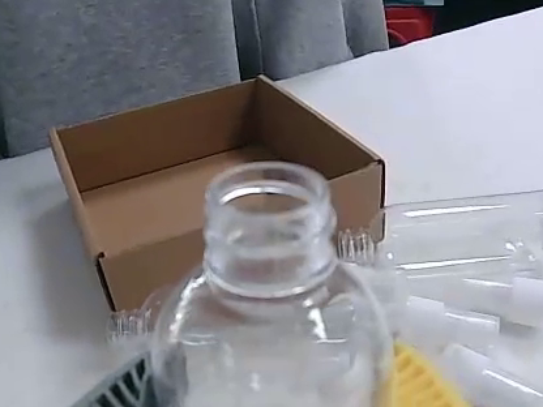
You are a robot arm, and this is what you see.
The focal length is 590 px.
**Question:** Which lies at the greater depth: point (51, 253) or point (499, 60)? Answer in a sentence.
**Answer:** Point (499, 60) is further.

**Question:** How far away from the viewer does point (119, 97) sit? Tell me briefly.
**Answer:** Somewhere near 48.1 centimetres.

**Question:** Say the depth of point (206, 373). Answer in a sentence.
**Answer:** It's about 11.2 centimetres away.

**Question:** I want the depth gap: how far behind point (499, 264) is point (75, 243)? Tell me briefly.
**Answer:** About 5.2 centimetres.

